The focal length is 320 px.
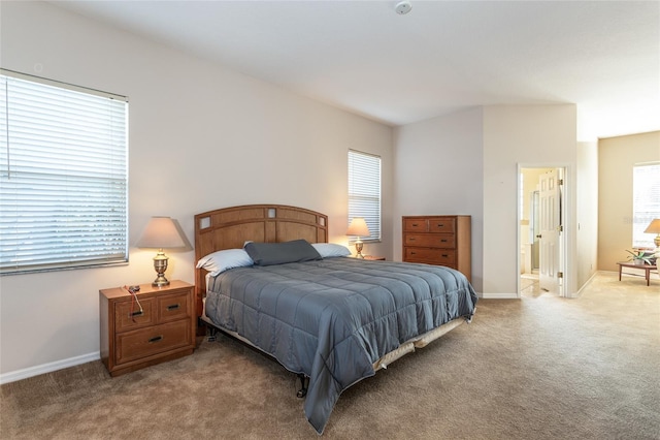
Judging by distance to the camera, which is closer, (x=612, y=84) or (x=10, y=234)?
(x=10, y=234)

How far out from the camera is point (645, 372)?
252 centimetres

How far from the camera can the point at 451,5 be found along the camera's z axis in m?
2.54

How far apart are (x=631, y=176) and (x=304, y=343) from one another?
7.67m

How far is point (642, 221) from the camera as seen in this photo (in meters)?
6.30

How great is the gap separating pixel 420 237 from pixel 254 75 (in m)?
3.27

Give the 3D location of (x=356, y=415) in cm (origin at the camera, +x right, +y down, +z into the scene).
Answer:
(16, 119, 196)

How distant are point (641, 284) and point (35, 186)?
28.1 feet

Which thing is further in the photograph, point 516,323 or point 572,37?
point 516,323

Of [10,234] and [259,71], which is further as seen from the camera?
[259,71]

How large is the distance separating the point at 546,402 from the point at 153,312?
2915 millimetres

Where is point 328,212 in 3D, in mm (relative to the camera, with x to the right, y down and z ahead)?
(-23, -116, 4852)

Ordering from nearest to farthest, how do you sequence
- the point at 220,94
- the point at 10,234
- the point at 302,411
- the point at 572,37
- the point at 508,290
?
the point at 302,411 < the point at 10,234 < the point at 572,37 < the point at 220,94 < the point at 508,290

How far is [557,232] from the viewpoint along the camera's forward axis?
505 cm

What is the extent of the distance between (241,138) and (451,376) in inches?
127

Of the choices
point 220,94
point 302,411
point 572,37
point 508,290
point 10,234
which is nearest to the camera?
point 302,411

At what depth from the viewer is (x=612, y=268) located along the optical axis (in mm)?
6652

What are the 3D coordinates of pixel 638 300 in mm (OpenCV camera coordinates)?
(4475, 1158, 4680)

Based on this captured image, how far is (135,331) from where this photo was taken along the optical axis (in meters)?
2.52

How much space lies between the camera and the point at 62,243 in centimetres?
264

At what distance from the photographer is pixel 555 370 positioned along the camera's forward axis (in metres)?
2.55

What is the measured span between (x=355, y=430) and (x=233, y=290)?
1.47 metres

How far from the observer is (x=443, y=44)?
3111 millimetres
